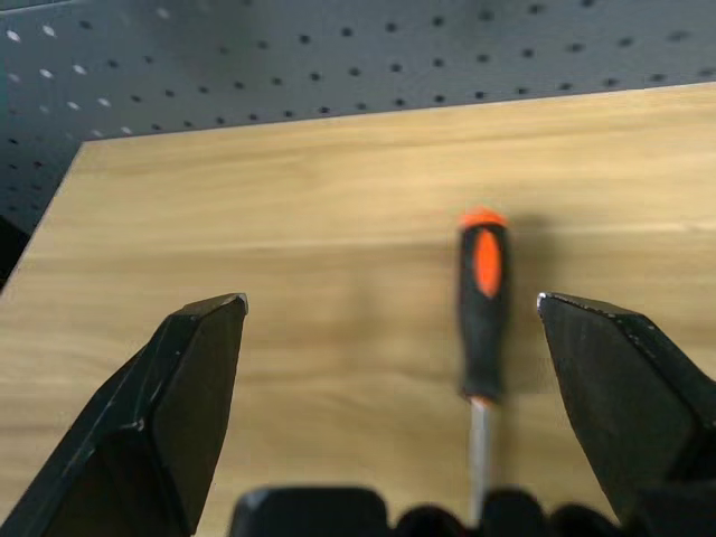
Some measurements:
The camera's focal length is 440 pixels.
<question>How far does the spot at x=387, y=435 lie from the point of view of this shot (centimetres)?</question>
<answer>19.1 centimeters.</answer>
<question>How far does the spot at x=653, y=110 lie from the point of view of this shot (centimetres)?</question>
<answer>25.0 centimeters.</answer>
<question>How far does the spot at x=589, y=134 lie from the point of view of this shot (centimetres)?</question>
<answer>25.1 centimeters.</answer>
